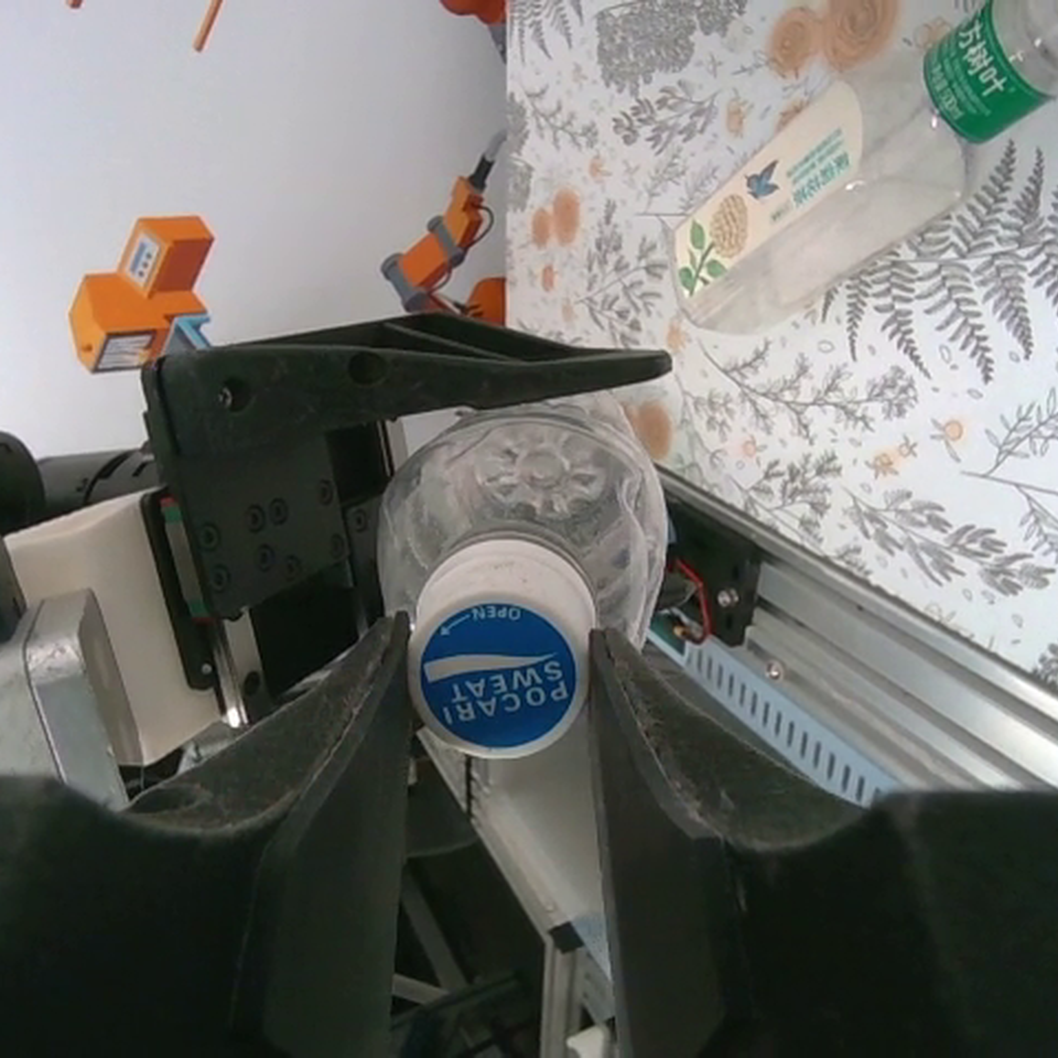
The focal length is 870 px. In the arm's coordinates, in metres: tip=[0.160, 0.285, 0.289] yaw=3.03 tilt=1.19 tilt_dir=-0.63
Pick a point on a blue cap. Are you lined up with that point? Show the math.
Blue cap: pixel (503, 682)
Where the gripper would land if lowered vertically: right of the image
Gap right in the image ≈ 0.013 m (measured in the arm's xy plane; from this camera angle, the point appears left of the landing spot)
Gap up in the image ≈ 0.000 m
Image right, in the arm's axes = (cos(yaw), sin(yaw)) = (cos(3.03), sin(3.03)) = (-0.994, 0.111)
Image up, in the arm's axes = (-sin(yaw), cos(yaw)) = (-0.111, -0.994)
Move = gap right × image right + gap up × image up = 0.013 × (-0.994, 0.111) + 0.000 × (-0.111, -0.994) = (-0.013, 0.001) m
Target = tip + move = (0.160, 0.285) + (-0.013, 0.001) = (0.147, 0.286) m
Distance to move = √((-0.013)² + 0.001²) = 0.013 m
Lined up (within 0.02 m)? 0.013 < 0.02, so yes
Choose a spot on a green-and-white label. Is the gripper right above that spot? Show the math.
Green-and-white label: pixel (981, 80)
Where the gripper would land if lowered vertically: right of the image
Gap right in the image ≈ -0.114 m
Gap up in the image ≈ 0.104 m
Image right, in the arm's axes = (cos(yaw), sin(yaw)) = (cos(3.03), sin(3.03)) = (-0.994, 0.111)
Image up, in the arm's axes = (-sin(yaw), cos(yaw)) = (-0.111, -0.994)
Move = gap right × image right + gap up × image up = -0.114 × (-0.994, 0.111) + 0.104 × (-0.111, -0.994) = (0.102, -0.116) m
Target = tip + move = (0.160, 0.285) + (0.102, -0.116) = (0.262, 0.169) m
Distance to move = √(0.102² + (-0.116)²) = 0.154 m
Lined up (within 0.02 m)? 0.154 ≥ 0.02, so no
